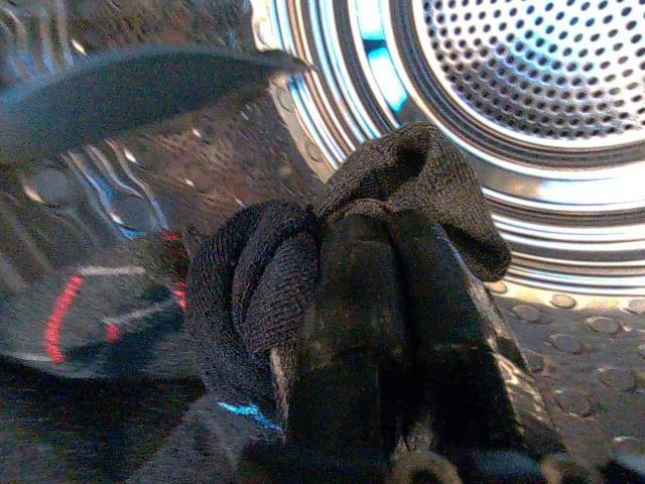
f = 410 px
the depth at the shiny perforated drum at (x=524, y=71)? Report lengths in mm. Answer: 429 millimetres
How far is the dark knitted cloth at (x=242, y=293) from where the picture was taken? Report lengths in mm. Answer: 79 millimetres
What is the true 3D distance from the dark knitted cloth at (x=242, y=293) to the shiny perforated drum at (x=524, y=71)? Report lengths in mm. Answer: 459 millimetres
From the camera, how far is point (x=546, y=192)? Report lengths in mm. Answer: 443 millimetres
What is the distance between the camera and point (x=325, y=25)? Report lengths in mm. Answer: 442 millimetres
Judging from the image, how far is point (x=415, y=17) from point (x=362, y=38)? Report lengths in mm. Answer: 62 millimetres
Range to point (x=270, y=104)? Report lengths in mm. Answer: 440 millimetres
